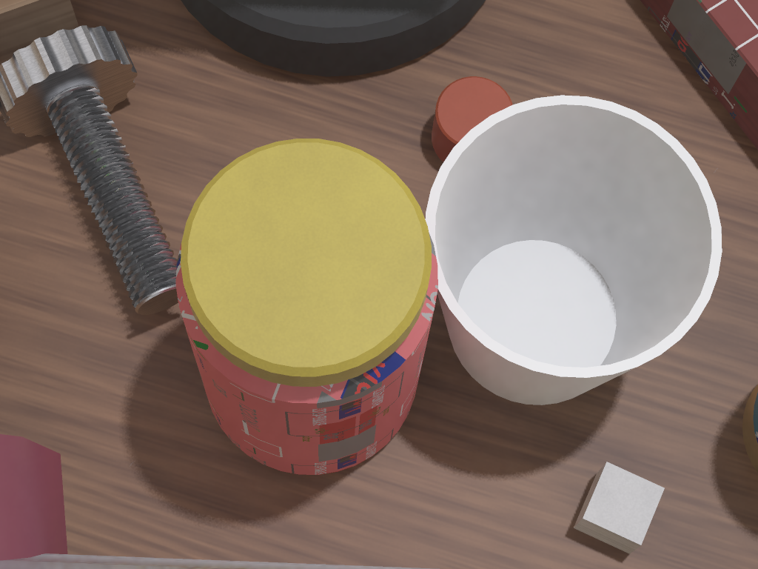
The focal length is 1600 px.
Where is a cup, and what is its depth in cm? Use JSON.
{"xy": [569, 246], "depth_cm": 56.0}
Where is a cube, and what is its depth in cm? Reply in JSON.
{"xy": [619, 507], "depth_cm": 51.8}
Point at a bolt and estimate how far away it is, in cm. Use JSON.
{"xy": [77, 108], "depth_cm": 53.9}
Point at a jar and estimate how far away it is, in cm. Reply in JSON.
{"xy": [308, 302], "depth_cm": 42.0}
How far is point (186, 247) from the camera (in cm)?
42.4
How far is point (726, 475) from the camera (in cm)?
54.3
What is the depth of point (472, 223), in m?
0.526
